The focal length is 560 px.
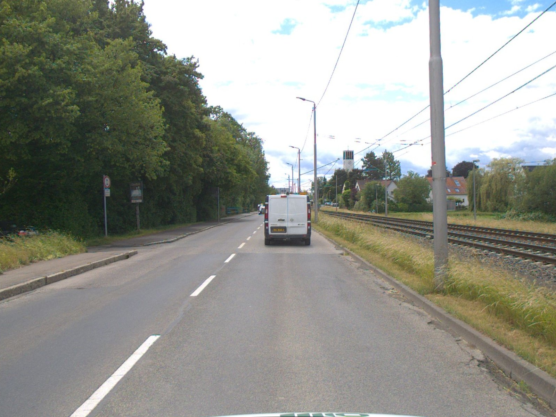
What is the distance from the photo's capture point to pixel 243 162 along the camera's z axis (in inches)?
2362

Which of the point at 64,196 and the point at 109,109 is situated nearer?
the point at 109,109

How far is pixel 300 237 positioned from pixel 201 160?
20071mm

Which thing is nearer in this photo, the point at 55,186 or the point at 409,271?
the point at 409,271

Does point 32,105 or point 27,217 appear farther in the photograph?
point 27,217

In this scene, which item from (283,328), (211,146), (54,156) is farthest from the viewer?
(211,146)

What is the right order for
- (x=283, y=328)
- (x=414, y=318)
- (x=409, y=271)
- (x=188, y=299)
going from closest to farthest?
(x=283, y=328) < (x=414, y=318) < (x=188, y=299) < (x=409, y=271)

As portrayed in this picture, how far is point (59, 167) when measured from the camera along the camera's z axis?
96.9ft

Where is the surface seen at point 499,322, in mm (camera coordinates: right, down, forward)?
(2678, 1315, 6720)

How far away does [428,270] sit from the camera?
9532mm

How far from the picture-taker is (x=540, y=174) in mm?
66468

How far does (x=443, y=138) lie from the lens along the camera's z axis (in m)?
9.26

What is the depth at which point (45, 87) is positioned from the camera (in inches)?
924

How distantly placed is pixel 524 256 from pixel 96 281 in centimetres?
1172

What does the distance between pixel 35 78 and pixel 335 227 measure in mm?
14752

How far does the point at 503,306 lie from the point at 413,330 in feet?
4.04

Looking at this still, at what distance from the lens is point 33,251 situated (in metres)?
16.9

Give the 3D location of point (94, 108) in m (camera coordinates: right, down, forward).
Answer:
(-8.74, -4.53, 26.95)

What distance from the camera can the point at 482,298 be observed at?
8.32 meters

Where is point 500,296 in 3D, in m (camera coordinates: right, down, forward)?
(2.86, 1.09, 7.16)

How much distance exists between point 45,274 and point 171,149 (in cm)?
2283

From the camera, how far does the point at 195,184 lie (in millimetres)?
49539

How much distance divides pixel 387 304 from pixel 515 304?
102 inches
